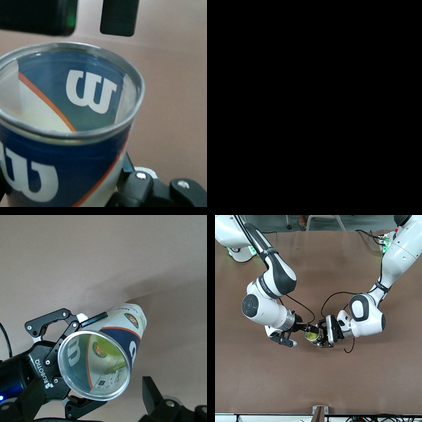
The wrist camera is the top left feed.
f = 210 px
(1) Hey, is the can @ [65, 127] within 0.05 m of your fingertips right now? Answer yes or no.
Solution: Yes.
